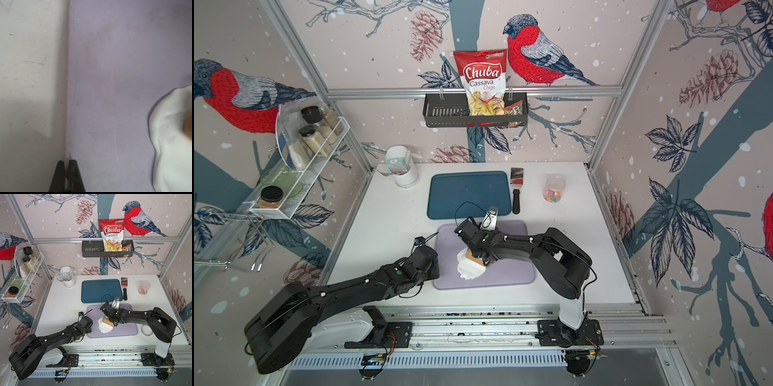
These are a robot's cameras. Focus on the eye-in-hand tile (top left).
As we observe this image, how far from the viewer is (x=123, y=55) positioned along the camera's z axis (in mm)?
124

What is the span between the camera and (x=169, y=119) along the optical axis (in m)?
0.14

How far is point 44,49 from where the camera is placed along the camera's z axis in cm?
9.4

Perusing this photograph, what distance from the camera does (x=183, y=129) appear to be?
0.14 meters

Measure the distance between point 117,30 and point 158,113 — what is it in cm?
8.2

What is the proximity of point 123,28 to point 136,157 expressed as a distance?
11.2cm

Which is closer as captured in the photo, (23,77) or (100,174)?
(23,77)

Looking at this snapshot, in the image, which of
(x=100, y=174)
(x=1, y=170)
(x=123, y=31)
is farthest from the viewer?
(x=123, y=31)

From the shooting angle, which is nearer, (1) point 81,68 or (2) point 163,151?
(1) point 81,68

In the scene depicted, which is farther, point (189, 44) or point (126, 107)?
point (189, 44)

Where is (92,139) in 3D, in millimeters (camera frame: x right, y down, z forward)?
(-4, 34, 105)

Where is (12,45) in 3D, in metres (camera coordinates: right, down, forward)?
(-0.065, -0.038, 0.083)

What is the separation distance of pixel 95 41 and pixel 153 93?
0.07 m

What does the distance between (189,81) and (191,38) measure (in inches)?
1.84

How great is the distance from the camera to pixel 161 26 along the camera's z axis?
5.81 inches

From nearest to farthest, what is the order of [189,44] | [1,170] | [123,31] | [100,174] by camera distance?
1. [1,170]
2. [100,174]
3. [123,31]
4. [189,44]

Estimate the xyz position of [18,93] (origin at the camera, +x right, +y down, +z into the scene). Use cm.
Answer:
(-6.0, -0.2, 8.3)

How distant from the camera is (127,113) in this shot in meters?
0.12

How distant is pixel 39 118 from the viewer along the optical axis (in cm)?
8.9

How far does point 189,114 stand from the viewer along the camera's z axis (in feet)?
0.47

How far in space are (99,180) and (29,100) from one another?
85 mm

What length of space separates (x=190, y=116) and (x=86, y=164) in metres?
0.11

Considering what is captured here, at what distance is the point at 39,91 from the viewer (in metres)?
0.09
